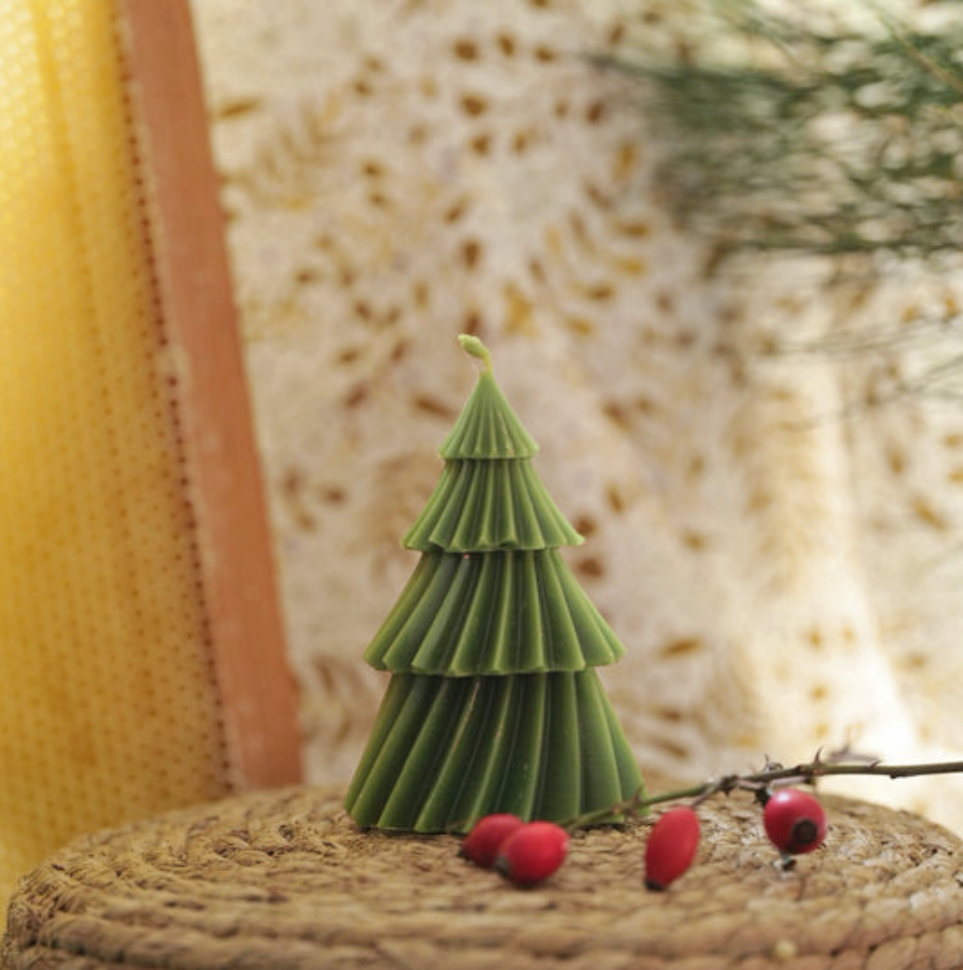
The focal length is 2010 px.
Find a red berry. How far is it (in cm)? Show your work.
Pixel: (671, 846)
Endpoints: (653, 887), (687, 806)
Size in the image = sqrt((687 - 653)^2 + (887 - 806)^2) = 88 px
True size: about 1.9 cm
Depth = focal length * true size / size in the image = 2010 * 1.9 / 88 = 43.4 cm
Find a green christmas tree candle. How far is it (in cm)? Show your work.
Pixel: (490, 652)
Endpoints: (486, 349), (490, 811)
Size in the image = sqrt((490 - 486)^2 + (811 - 349)^2) = 462 px
True size: about 11.0 cm
Depth = focal length * true size / size in the image = 2010 * 11.0 / 462 = 47.9 cm
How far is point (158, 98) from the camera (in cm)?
59.7
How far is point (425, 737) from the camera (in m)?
0.477
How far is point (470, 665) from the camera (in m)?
0.471
